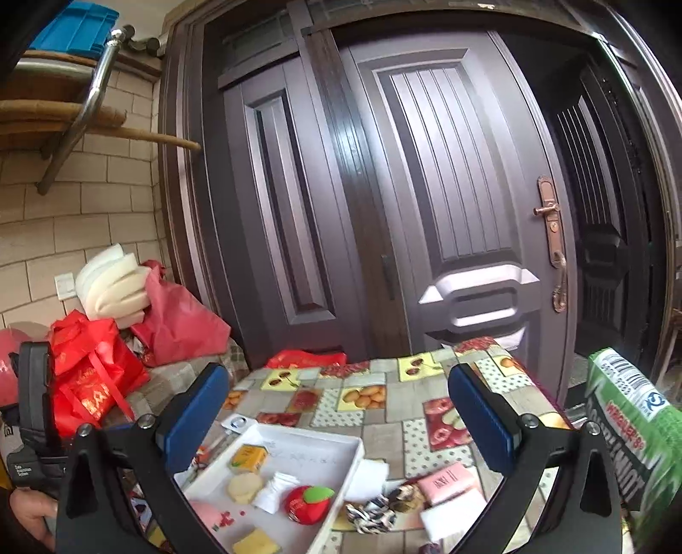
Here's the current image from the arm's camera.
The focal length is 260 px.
Depth reading at the point at (x=165, y=120)? 839 mm
What's the distance to the point at (x=315, y=341) from the camera position? 1097 mm
Give me the depth of the point at (x=217, y=230). 915 mm
Say the depth of the point at (x=544, y=361). 863 mm
How far does the camera sit from the point at (x=385, y=194)? 909 mm
